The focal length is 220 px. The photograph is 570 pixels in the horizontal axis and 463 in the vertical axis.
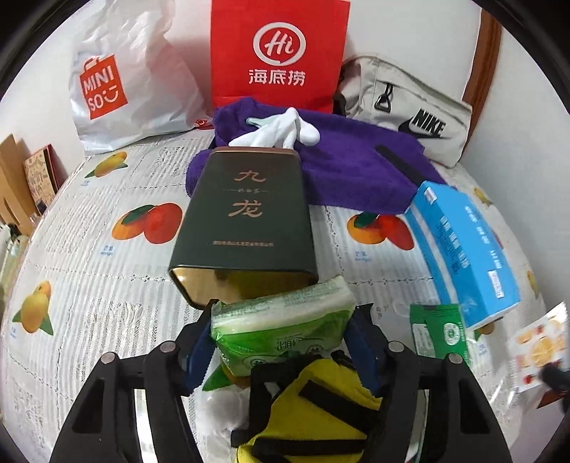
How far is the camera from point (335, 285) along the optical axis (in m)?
0.107

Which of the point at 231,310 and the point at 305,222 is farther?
the point at 305,222

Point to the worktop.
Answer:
(89, 249)

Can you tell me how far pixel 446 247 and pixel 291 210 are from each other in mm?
155

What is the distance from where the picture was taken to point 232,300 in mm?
132

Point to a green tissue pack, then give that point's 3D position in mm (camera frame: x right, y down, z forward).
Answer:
[281,328], at (0, 36, 94)

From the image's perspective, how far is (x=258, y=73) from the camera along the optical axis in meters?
0.281

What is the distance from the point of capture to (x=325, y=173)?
0.204 meters

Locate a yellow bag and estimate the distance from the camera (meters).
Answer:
(321,402), 0.097 meters

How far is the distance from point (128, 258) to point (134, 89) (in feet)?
0.799

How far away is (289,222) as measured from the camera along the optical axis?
0.122 metres

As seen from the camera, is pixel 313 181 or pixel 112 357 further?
pixel 313 181

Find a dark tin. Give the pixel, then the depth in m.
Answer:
(246, 217), 0.121 m

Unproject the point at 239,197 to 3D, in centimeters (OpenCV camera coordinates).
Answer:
(-2.6, -3.0, 13.0)

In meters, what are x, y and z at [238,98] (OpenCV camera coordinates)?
(-0.076, -0.263, 0.315)

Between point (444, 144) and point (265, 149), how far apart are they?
0.431 meters

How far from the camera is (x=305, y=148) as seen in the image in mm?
282

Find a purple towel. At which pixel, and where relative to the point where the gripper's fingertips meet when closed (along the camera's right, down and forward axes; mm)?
(349,167), offset (92, -143, 140)

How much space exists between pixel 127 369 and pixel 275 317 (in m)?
0.070

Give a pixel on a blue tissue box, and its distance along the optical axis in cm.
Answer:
(463, 245), 14.2 cm

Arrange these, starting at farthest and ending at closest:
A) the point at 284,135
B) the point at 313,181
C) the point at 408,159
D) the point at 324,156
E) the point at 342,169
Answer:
the point at 408,159 → the point at 324,156 → the point at 342,169 → the point at 284,135 → the point at 313,181

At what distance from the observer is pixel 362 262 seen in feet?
0.622

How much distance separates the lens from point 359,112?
13.85 inches
